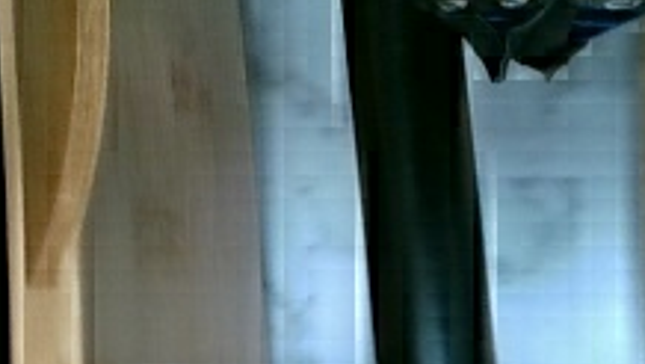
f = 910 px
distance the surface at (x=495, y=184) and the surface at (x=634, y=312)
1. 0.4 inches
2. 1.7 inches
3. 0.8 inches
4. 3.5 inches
2
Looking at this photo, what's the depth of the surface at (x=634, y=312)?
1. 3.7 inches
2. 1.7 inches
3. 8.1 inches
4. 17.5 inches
3
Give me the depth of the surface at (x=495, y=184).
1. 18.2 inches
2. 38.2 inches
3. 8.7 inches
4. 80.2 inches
3
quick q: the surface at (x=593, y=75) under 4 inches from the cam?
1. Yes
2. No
2
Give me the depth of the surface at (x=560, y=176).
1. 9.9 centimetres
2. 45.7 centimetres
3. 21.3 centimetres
3
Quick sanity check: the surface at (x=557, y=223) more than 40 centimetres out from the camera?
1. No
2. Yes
1
